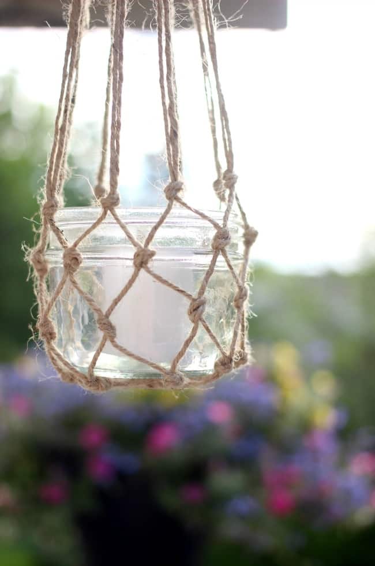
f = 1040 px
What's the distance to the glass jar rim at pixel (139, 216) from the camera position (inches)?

about 18.6 inches

